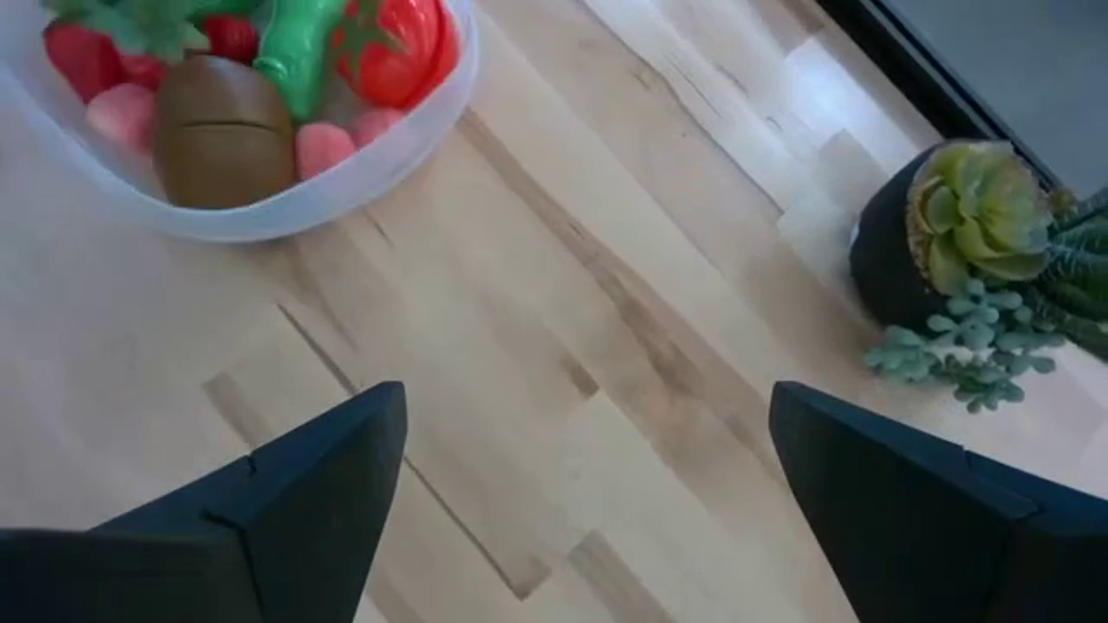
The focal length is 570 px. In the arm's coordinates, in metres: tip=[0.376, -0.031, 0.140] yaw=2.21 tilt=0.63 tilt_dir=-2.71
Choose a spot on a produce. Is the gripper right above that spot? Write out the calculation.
Produce: at (225, 154)
Going straight down, the gripper lands at: (525, 438)
Gap right in the picture: about -0.122 m
Gap up in the picture: about 0.103 m
Picture right, in the arm's axes = (cos(yaw), sin(yaw)) = (cos(2.21), sin(2.21)) = (-0.597, 0.803)
Picture up, in the arm's axes = (-sin(yaw), cos(yaw)) = (-0.803, -0.597)
Move = gap right * picture right + gap up * picture up = -0.122 * (-0.597, 0.803) + 0.103 * (-0.803, -0.597) = (-0.010, -0.159) m
New position = tip + move = (0.376, -0.031) + (-0.010, -0.159) = (0.366, -0.190) m
Distance to move = sqrt((-0.010)^2 + (-0.159)^2) = 0.159 m
Lined up (within 0.02 m)? 0.159 >= 0.02, so no
